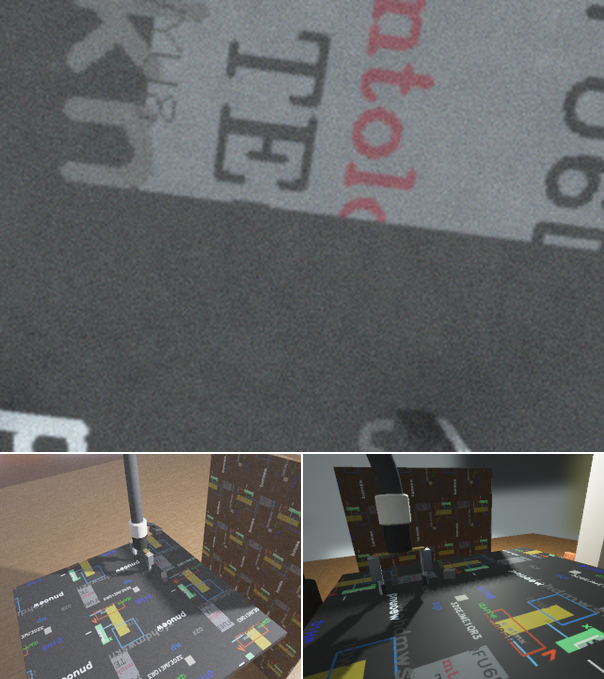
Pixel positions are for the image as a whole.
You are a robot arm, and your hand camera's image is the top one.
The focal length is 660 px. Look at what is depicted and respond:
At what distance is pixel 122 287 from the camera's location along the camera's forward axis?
14.7cm

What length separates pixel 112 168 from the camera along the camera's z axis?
142 mm

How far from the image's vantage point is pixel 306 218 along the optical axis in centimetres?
14.8

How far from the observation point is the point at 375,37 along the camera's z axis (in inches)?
5.62

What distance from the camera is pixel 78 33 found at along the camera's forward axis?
137 mm

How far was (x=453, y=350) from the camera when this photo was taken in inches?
6.17

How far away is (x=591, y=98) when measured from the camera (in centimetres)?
14.9

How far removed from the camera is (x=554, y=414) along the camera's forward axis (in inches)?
6.37
